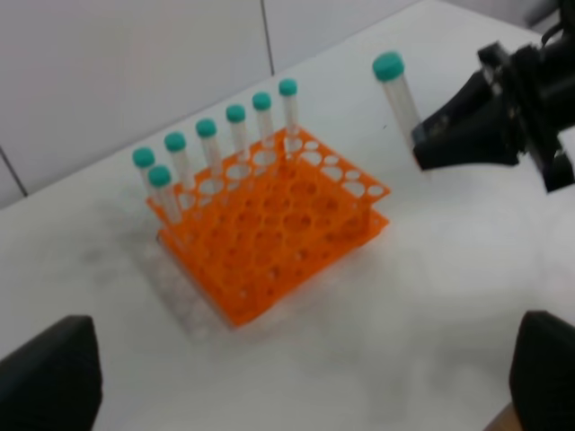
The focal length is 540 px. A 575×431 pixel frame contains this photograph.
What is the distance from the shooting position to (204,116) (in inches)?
31.70

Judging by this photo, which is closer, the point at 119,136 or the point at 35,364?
the point at 35,364

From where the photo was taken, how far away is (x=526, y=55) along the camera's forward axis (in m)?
0.374

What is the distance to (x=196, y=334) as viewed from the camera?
1.633ft

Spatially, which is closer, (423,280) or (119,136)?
(423,280)

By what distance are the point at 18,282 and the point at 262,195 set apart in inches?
10.47

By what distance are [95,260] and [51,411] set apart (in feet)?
1.676

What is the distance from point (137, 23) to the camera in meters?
0.683

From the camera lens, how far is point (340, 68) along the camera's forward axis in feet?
2.818

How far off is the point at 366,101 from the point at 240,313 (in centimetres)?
40.6

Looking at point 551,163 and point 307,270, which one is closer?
point 551,163

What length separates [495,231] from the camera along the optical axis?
56.3 cm

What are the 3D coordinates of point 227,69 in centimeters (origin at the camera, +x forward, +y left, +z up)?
(81.3, 8.8, 21.2)

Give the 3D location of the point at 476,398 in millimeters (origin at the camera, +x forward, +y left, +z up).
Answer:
(430, -148, -145)

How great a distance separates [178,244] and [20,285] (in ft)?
0.559

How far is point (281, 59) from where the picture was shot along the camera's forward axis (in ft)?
2.866

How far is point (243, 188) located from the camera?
58.5 cm

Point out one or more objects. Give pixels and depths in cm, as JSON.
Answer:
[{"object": "test tube rack", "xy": [270, 233], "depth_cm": 52.6}]
